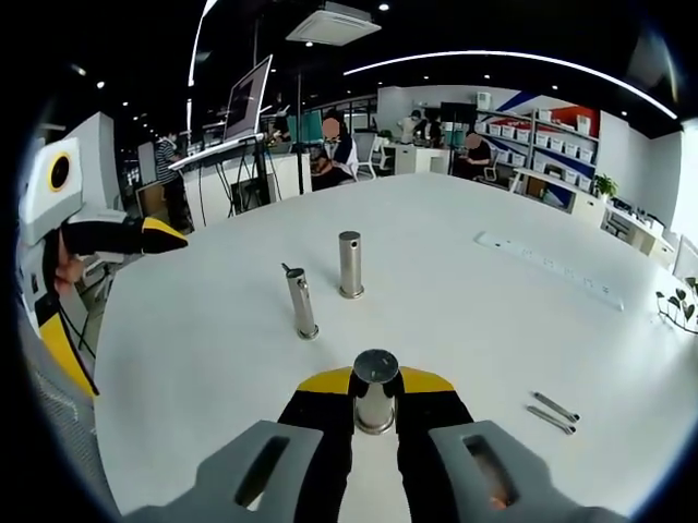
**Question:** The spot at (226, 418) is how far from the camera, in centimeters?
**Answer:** Approximately 11.3 cm.

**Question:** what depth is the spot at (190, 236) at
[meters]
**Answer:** Roughly 0.376 m from the viewpoint.

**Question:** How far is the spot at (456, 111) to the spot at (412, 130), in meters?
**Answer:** About 1.222 m, straight-line.

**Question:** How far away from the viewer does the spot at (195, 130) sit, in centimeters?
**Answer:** 289.5 cm or so.

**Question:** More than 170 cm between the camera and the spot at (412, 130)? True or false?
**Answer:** true

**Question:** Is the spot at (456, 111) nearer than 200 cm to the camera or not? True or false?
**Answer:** false

